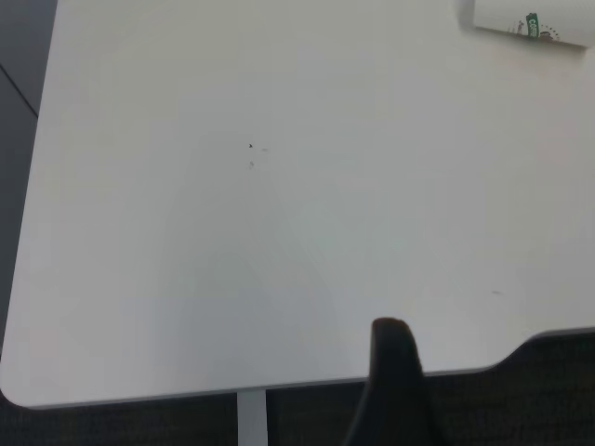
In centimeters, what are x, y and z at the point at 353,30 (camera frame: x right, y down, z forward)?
(6.0, -24.4, 70.0)

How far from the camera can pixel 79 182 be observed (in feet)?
2.13

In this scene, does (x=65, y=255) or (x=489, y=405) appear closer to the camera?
(x=65, y=255)

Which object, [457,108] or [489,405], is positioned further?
[489,405]

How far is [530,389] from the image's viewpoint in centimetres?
136.0

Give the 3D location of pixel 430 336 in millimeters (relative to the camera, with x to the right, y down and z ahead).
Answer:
(119, 101, 538)

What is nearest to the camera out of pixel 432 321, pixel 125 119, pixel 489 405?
pixel 432 321

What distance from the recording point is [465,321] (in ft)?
1.77

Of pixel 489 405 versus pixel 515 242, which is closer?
pixel 515 242

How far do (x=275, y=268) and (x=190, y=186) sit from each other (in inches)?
5.53

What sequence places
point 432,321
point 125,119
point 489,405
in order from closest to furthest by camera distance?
point 432,321, point 125,119, point 489,405

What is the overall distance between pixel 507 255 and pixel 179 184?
0.35 m

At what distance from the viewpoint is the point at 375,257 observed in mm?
575

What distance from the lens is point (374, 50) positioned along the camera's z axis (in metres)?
0.68

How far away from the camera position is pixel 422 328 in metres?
0.54

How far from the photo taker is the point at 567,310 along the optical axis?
1.753ft

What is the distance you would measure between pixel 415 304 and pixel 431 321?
2.2cm

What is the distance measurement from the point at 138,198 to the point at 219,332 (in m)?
0.18

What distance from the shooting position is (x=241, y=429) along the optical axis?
134.7 centimetres

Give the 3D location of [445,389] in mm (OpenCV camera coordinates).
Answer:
(340, 386, 1378)

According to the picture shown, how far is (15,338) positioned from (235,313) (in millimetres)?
224

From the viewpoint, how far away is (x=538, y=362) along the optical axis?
138.3cm

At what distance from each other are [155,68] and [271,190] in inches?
9.17
